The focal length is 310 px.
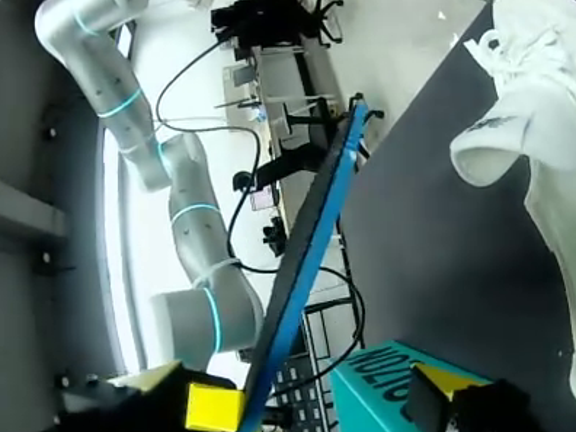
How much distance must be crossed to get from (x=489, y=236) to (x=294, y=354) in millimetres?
2561

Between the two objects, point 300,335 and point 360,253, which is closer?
point 360,253

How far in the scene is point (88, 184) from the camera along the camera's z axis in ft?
9.316

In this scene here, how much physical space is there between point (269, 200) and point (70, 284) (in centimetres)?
230.2

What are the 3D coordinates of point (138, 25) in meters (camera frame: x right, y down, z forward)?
(-2.207, -2.976, 3.580)

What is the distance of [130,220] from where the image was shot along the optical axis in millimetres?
3064

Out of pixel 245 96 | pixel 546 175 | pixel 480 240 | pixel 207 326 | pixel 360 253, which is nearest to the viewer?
pixel 546 175

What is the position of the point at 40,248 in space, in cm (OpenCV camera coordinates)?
(-262.8, 22.0, 245.6)

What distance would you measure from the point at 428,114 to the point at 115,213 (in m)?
3.153

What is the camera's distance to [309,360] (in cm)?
254.3

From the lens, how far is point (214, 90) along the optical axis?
3424 millimetres

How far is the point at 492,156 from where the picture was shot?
0.122 metres

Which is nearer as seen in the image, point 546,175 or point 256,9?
point 546,175

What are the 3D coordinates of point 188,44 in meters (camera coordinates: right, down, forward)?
(-1.326, -2.375, 3.544)

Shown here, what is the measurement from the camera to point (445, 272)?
396mm

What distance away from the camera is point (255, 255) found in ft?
9.965

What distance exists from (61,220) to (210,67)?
8.173 ft

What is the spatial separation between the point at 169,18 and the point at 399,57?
12.084 feet

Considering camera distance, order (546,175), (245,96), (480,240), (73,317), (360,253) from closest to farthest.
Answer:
(546,175), (480,240), (360,253), (73,317), (245,96)

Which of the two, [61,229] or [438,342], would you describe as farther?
[61,229]

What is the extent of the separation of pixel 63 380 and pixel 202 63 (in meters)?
4.001

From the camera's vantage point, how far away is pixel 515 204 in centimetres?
25.0

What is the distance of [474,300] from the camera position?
12.97 inches
